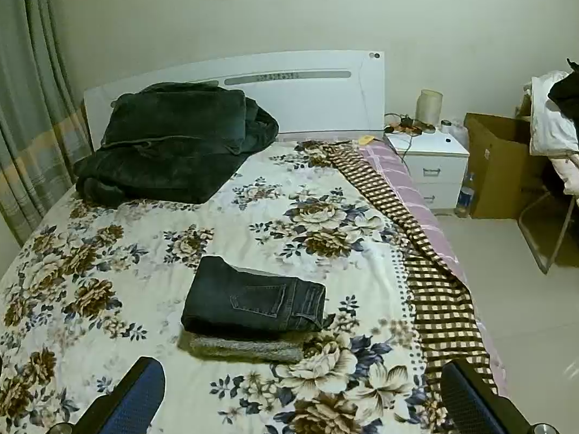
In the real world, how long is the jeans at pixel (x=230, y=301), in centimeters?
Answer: Around 32.4 centimeters long.
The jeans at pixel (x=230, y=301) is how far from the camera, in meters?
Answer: I'd estimate 0.759 meters.
